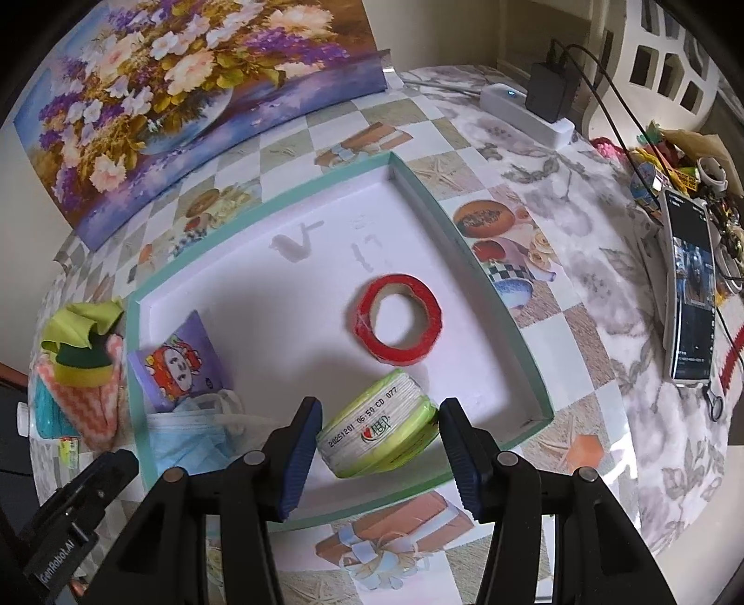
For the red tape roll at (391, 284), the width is 5.2 centimeters.
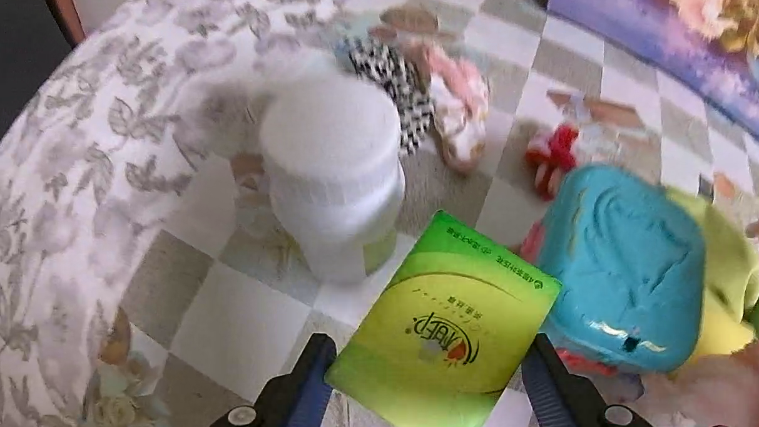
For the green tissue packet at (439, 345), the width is 4.4 centimeters.
